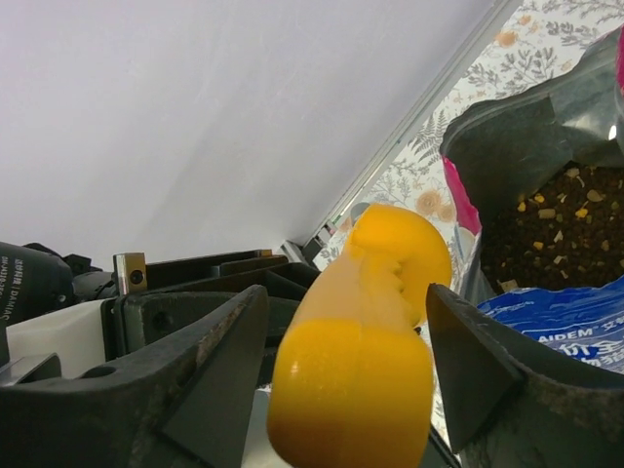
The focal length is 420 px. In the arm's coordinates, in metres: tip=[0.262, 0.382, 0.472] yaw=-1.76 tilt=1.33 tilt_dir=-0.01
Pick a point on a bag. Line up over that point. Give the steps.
Bag: pixel (578, 121)
Going straight down, the gripper lands at: (587, 374)
Gap right in the image: about 0.070 m (measured parallel to the ground, though from here the point appears left of the landing spot)
Gap up in the image: about 0.169 m
Image right, in the arm's axes = (cos(yaw), sin(yaw)) = (cos(-1.76), sin(-1.76)) = (-0.188, -0.982)
Image up, in the arm's axes = (-sin(yaw), cos(yaw)) = (0.982, -0.188)
Move = gap right * image right + gap up * image up = 0.070 * (-0.188, -0.982) + 0.169 * (0.982, -0.188) = (0.153, -0.101) m
Target = tip + move = (0.262, 0.382) + (0.153, -0.101) = (0.415, 0.281) m
Distance to move = sqrt(0.153^2 + (-0.101)^2) = 0.183 m
Lined up before the move (within 0.02 m)? 0.183 >= 0.02, so no
